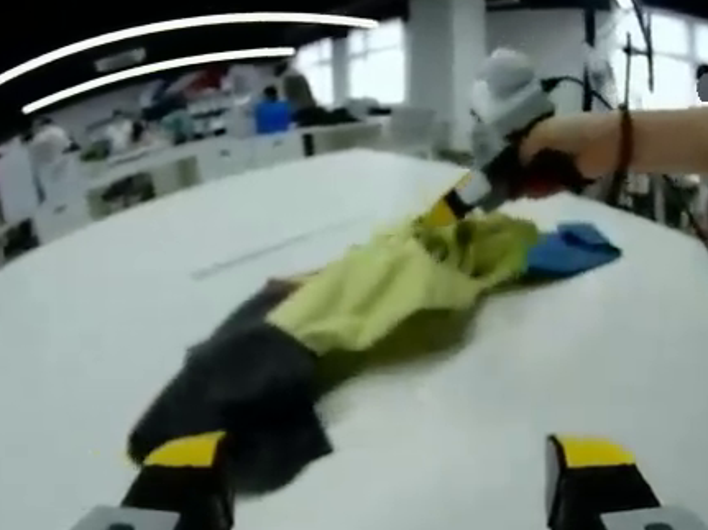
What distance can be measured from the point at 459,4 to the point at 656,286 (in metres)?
4.665

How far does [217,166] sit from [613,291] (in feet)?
7.463

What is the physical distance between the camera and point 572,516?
2.21 inches

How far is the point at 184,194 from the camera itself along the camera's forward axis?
0.857m

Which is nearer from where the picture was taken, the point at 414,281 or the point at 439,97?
the point at 414,281

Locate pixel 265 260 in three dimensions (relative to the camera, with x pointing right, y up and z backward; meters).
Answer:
(-0.114, 0.007, -0.440)

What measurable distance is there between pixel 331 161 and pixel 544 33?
4.583 meters

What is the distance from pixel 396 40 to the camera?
462.4cm

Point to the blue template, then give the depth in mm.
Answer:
(570,246), 424 mm

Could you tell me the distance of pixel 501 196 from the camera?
297 millimetres

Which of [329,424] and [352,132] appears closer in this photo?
[329,424]

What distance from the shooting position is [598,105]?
68.6 cm

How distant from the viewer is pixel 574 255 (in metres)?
0.400

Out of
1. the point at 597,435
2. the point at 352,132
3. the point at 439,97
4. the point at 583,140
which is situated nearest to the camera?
the point at 597,435

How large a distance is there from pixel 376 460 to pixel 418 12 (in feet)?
16.728

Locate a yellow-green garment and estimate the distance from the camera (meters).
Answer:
(398, 287), 0.255 meters

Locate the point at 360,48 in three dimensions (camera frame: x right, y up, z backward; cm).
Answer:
(2.8, 370.8, -513.9)

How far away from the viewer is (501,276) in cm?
33.6

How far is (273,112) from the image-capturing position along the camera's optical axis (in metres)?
2.447

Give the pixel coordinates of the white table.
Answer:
[46, 384]
